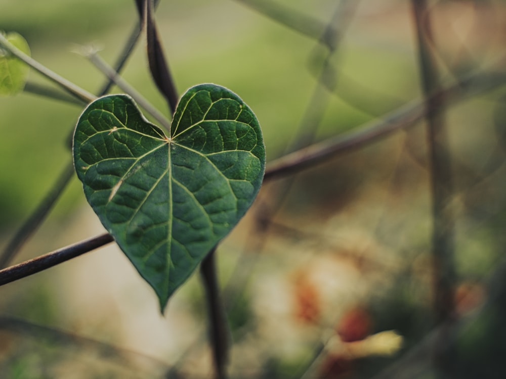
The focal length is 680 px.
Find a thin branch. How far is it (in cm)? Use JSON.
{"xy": [125, 86], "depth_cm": 23.9}
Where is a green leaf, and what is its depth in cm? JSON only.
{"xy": [170, 178], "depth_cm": 19.0}
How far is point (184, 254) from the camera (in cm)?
18.1
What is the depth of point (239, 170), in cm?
19.1
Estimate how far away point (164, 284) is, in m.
0.179
